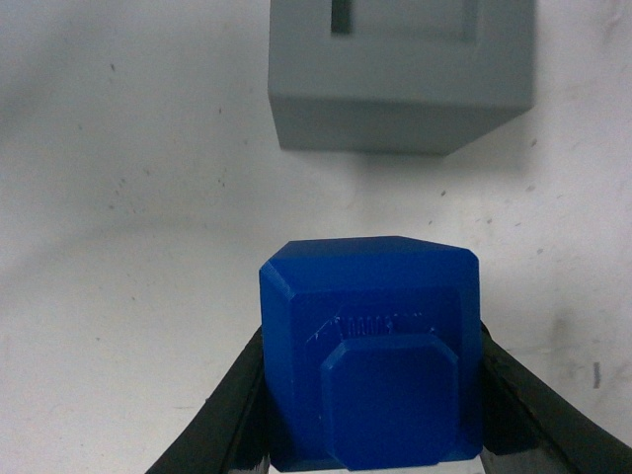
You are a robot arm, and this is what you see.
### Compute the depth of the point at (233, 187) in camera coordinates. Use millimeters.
209mm

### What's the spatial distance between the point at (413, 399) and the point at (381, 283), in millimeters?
21mm

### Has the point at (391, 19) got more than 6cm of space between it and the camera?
yes

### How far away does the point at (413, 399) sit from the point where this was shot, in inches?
2.7in

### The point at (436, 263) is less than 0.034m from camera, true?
no

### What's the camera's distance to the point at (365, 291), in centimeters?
7.4cm

